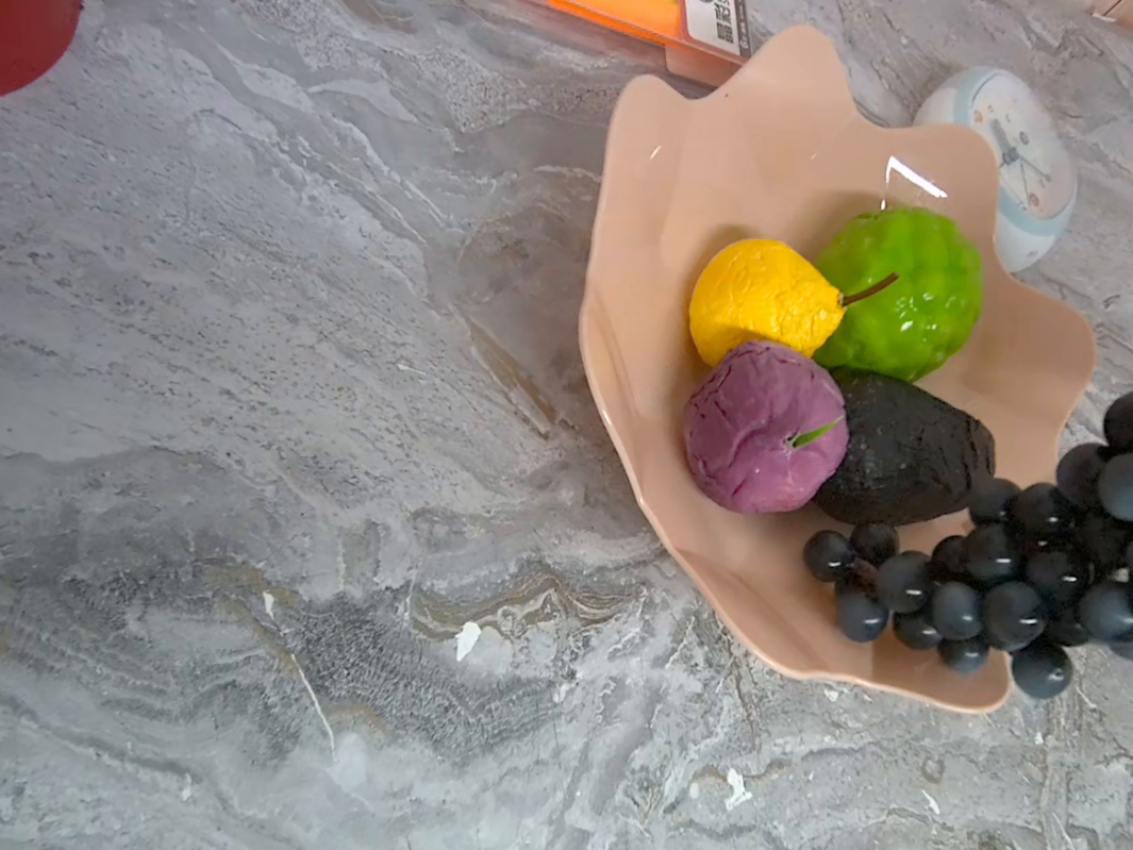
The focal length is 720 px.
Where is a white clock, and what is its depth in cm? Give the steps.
Pixel: (989, 102)
Edges: (956, 74), (1056, 240)
Apparent size = √((1056 - 956)² + (240 - 74)²) = 194 px
Physical size ≈ 10.1 cm
Distance = focal length × physical size / apparent size = 720 × 10.1 / 194 = 37.5 cm
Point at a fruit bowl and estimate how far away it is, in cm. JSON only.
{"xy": [763, 160], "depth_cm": 30.4}
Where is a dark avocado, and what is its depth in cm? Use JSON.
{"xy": [919, 452], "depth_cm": 27.8}
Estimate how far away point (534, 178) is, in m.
0.297
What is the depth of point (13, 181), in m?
0.217
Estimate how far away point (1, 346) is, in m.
0.208
